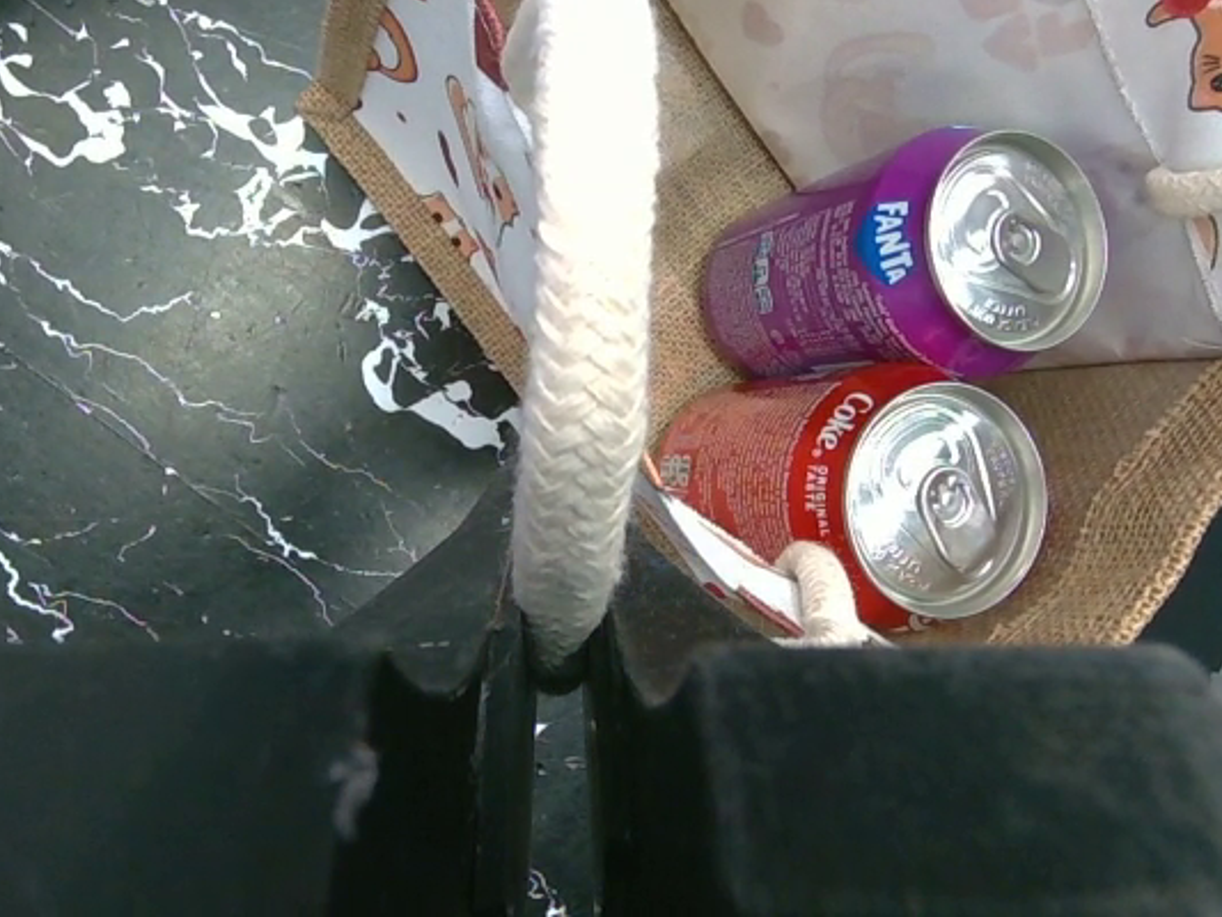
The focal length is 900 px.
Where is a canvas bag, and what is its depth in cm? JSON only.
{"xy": [1149, 445], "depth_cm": 21.5}
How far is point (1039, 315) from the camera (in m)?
0.214
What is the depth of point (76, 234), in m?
0.256
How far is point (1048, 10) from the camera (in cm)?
21.3
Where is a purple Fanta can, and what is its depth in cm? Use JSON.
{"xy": [950, 253], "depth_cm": 20.9}
